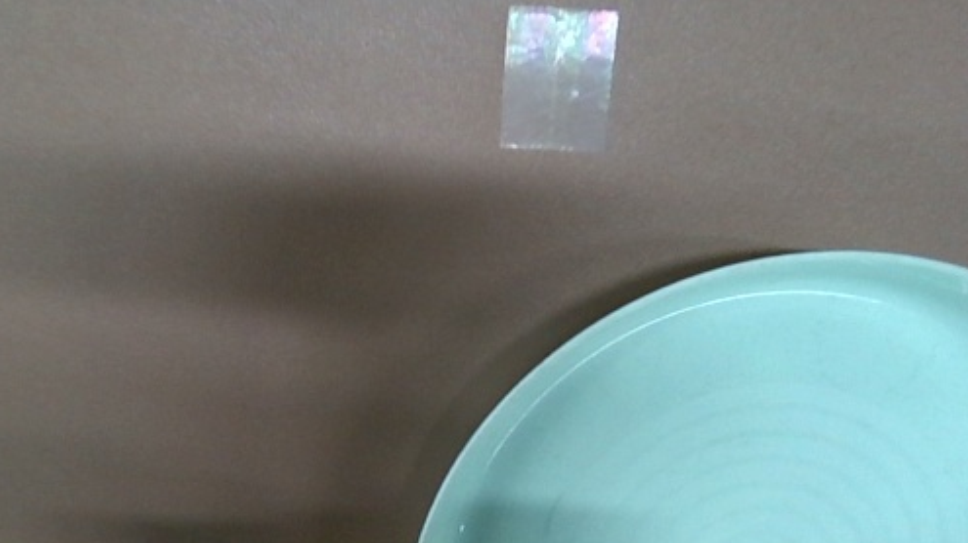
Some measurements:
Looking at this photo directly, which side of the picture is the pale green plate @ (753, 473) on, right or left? Right
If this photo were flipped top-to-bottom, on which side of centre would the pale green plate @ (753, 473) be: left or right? Right
